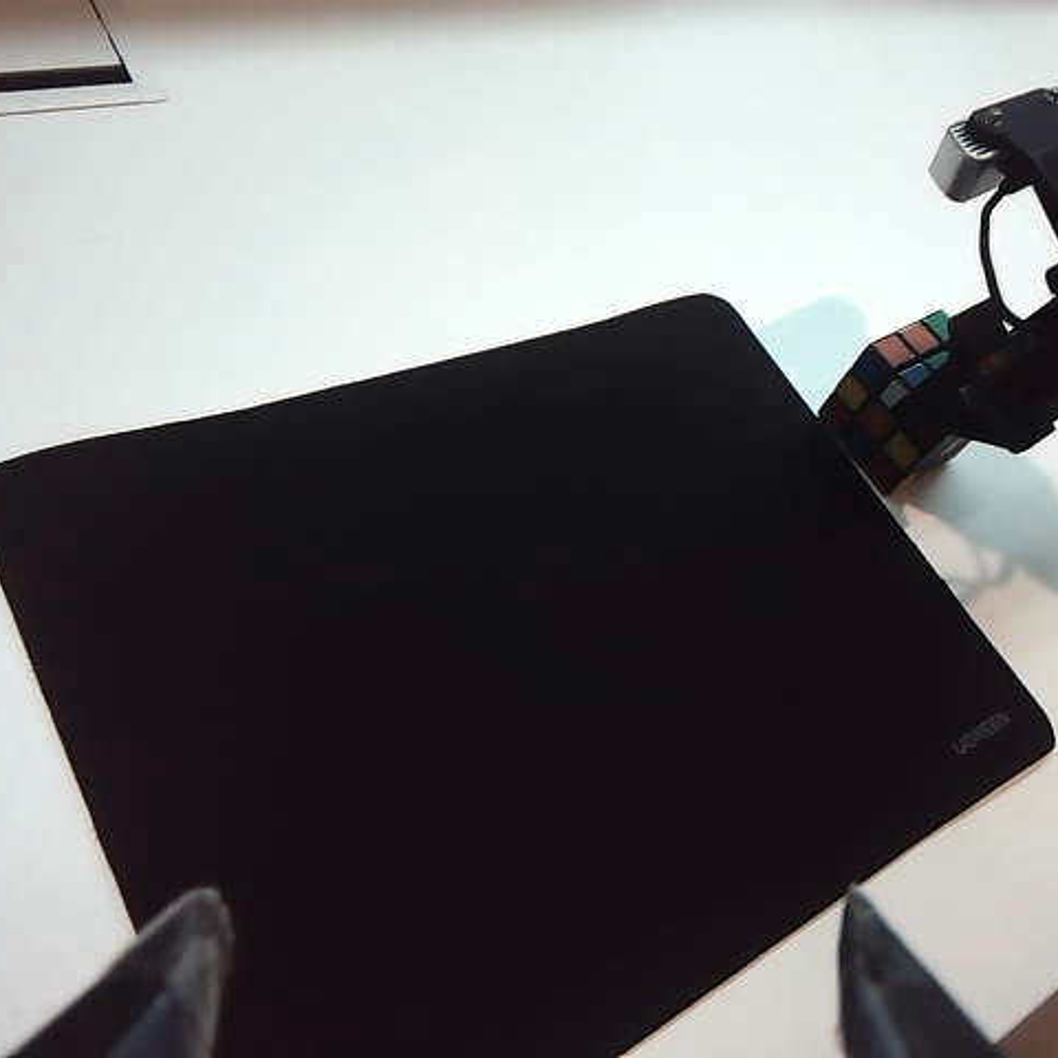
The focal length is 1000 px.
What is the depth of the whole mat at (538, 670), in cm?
42.2
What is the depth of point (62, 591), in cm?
35.6
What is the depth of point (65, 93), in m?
0.483
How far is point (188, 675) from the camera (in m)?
0.354
